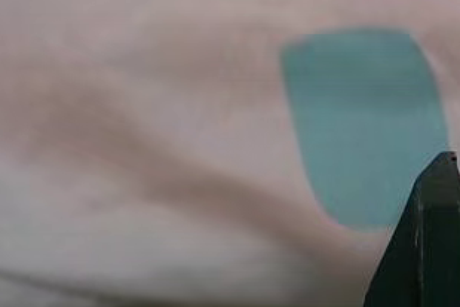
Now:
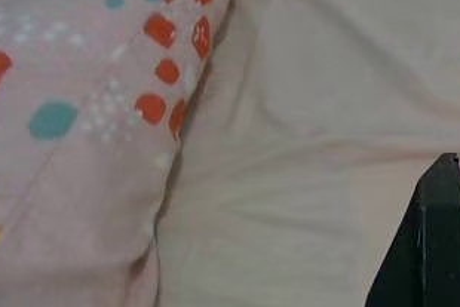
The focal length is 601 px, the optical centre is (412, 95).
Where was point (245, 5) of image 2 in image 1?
out of view
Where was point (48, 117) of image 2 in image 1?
out of view
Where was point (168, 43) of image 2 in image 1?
out of view
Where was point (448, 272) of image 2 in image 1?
on the gripper
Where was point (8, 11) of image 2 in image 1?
out of view
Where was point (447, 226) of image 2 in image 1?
on the gripper
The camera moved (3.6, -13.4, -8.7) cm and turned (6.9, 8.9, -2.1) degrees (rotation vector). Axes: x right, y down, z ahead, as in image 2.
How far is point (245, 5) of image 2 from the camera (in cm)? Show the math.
Match in image 1: out of view, so can't triangulate
Estimated depth ~ 51.5 cm
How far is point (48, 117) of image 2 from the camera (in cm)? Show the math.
Match in image 1: out of view, so can't triangulate
Estimated depth ~ 29.9 cm
